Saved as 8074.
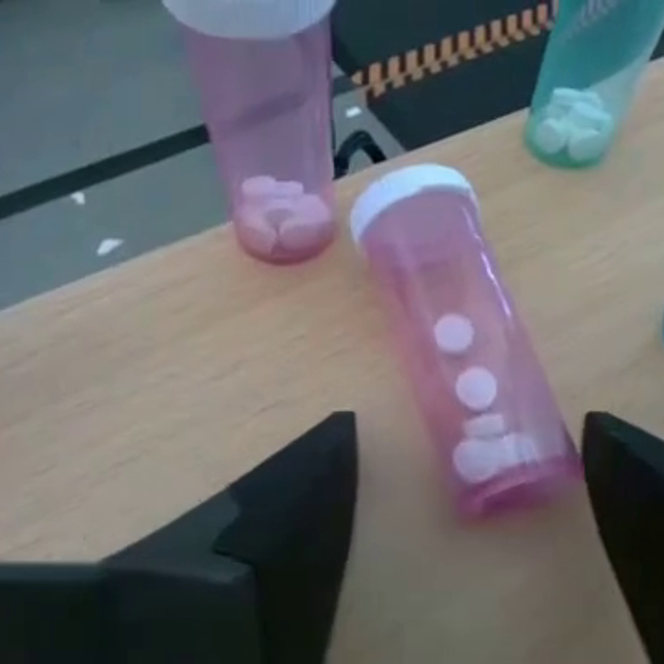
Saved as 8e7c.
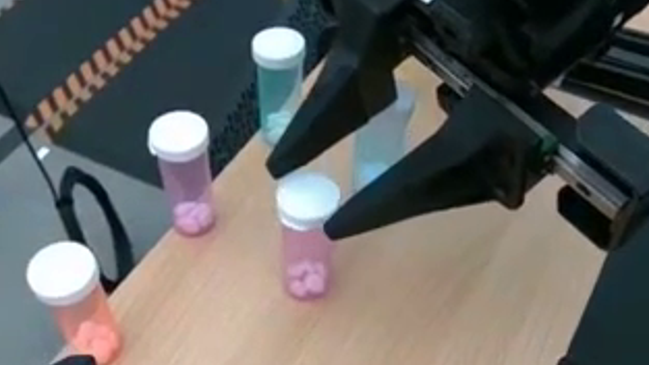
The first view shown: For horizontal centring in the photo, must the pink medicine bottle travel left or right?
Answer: Left
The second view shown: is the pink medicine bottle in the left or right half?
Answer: Left
